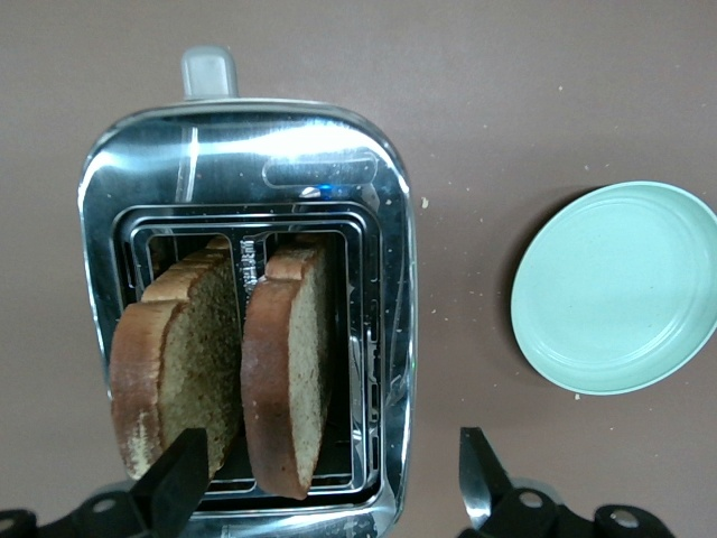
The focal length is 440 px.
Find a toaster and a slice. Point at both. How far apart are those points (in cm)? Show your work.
Toaster: pixel (252, 173), depth ≈ 18.3 cm
Slice: pixel (289, 311), depth ≈ 17.1 cm
Gap across the image ≈ 6.0 cm
Depth gap = 18.3 − 17.1 = 1.2 cm
Total distance = √(gap across the image² + depth gap²) = √(6.0² + 1.2²) = 6.1 cm
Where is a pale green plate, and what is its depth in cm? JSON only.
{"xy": [613, 305], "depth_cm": 40.3}
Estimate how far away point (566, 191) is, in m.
0.38
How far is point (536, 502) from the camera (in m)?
0.10
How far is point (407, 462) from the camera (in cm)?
23.7
